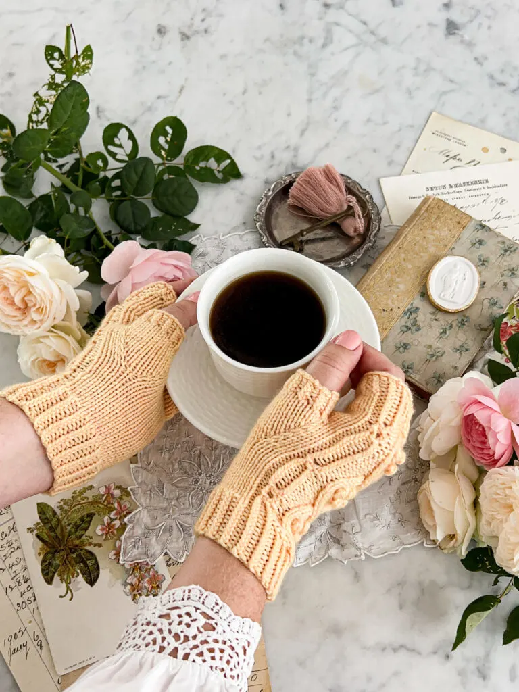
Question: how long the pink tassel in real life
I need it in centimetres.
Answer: 6.6

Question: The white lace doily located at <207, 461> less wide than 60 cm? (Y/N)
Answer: Y.

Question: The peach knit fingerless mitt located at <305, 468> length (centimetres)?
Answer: 15.5

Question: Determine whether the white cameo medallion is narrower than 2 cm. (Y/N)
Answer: N.

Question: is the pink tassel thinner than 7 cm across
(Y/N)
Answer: Y.

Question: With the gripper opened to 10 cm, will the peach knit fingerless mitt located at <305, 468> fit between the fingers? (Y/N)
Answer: Y.

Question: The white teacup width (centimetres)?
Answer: 9.8

